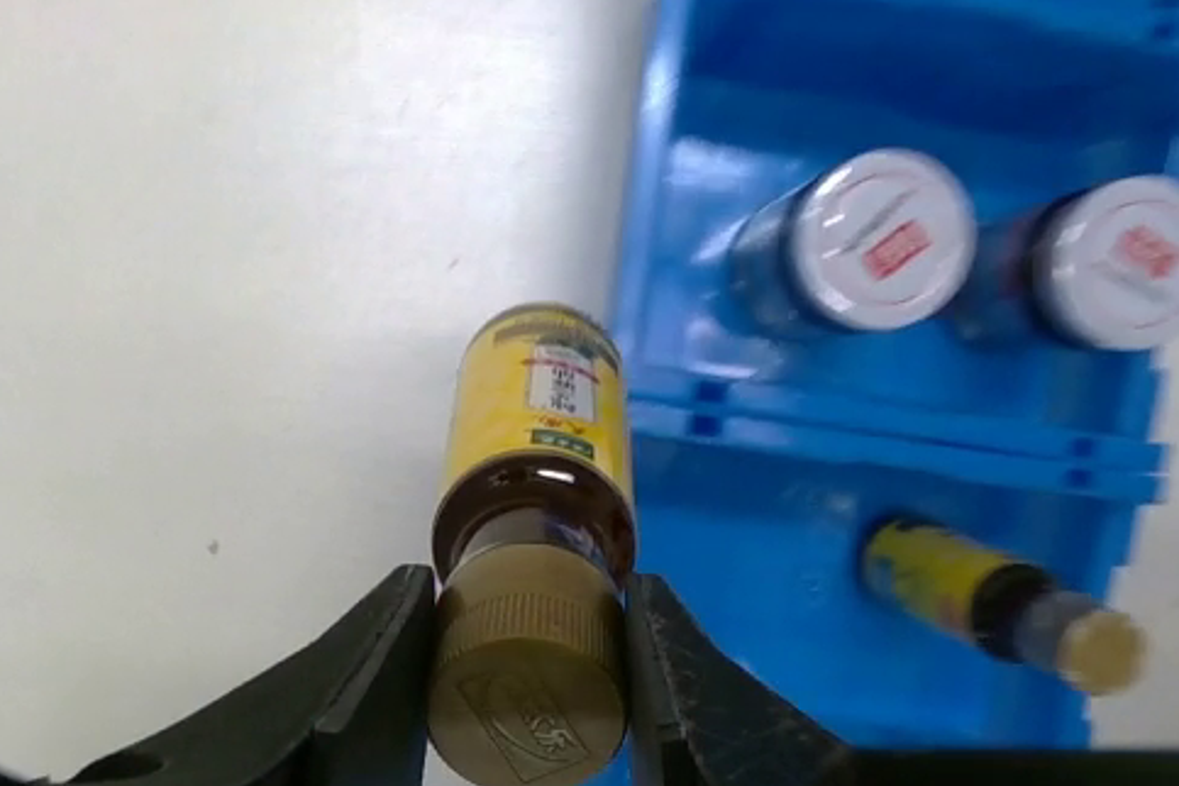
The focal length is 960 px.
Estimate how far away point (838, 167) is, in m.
0.327
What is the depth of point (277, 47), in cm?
39.7
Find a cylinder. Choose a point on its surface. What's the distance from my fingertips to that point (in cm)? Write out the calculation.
Where the fingertips would meet: at (530, 593), depth ≈ 14.9 cm
Cylinder: at (530, 530), depth ≈ 15.3 cm
Forward = object depth - fingertip depth = 15.3 - 14.9 = 0.4 cm
Right of the fingertips ≈ 0.0 cm
Down from the fingertips ≈ -0.9 cm
Total distance = √(forward² + right² + down²) = √(0.4² + 0.0² + (-0.9)²) = 1.0 cm
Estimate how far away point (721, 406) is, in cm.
31.9
